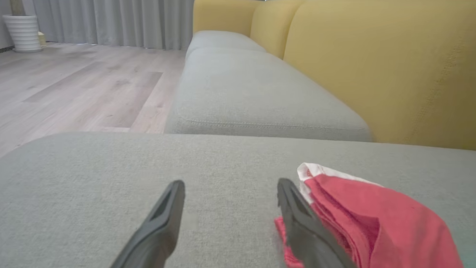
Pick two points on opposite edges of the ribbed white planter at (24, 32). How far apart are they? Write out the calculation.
True span ≈ 28.2 cm
Edges: (10, 35), (38, 30)
Span in the image = √((38 − 10)² + (35 − 30)²) = 28 px
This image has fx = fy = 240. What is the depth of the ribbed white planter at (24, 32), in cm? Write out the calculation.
Depth = focal length × true span / span in the image = 240 × 28.2 / 28 = 241.7 cm
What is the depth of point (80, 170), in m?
0.302
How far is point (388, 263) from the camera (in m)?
0.169
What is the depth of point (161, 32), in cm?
329.0
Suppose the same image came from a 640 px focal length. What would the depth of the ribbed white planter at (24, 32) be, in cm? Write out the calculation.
Depth = focal length × true span / span in the image = 640 × 28.2 / 28 = 644.6 cm
